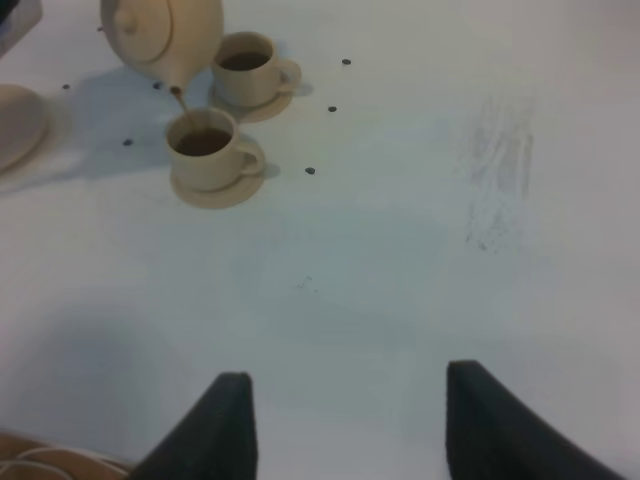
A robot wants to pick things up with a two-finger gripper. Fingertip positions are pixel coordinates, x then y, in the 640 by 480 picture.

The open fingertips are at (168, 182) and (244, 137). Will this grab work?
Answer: Yes

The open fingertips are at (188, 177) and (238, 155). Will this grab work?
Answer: No

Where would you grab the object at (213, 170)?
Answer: [[160, 176], [266, 149]]

